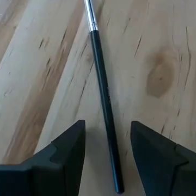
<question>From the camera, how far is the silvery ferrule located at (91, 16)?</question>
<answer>It's roughly 130 mm from the lens.</answer>
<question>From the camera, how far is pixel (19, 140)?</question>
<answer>It's roughly 108 mm from the lens.</answer>
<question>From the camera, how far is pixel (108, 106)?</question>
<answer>It's roughly 113 mm from the lens.</answer>
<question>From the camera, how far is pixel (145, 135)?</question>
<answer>It's roughly 84 mm from the lens.</answer>
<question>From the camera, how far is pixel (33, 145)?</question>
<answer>It's roughly 107 mm from the lens.</answer>
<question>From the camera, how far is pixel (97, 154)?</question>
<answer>It's roughly 107 mm from the lens.</answer>
